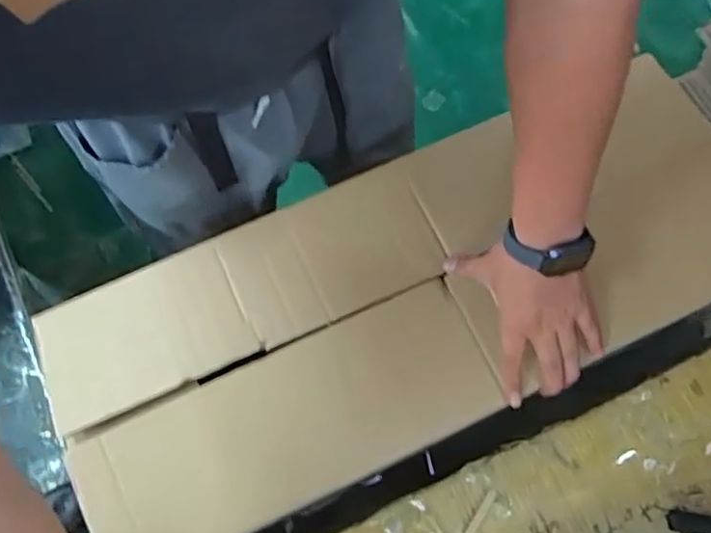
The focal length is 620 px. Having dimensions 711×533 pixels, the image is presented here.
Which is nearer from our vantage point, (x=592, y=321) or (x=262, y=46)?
(x=262, y=46)

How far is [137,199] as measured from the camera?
749 mm

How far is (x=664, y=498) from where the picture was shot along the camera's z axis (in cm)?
60.1

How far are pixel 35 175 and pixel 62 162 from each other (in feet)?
0.311

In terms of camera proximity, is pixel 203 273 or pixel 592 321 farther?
pixel 203 273

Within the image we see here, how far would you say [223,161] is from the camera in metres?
0.669

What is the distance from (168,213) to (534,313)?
45.5 cm

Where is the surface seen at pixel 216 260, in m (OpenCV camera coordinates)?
(-0.159, -0.006, 0.703)

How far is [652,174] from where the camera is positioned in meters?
0.734

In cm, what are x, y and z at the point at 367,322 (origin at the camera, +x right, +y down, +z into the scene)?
(1.3, 6.2, 67.9)

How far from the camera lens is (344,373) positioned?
660 millimetres

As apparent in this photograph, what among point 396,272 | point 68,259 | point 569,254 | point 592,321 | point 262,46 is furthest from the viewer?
point 68,259

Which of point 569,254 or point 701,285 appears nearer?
point 569,254

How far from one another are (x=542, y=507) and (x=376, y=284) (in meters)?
0.285

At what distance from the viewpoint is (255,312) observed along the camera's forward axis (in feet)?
2.186

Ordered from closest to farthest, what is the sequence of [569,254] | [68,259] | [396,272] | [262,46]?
[262,46] < [569,254] < [396,272] < [68,259]

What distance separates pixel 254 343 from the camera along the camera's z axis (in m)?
0.649

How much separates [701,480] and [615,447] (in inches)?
3.40

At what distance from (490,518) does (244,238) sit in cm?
39.9

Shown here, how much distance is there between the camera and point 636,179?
73.6 cm

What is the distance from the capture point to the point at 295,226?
70.9cm

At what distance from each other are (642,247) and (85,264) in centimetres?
129.1

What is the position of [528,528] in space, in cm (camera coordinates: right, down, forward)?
(16.8, 25.6, 59.4)
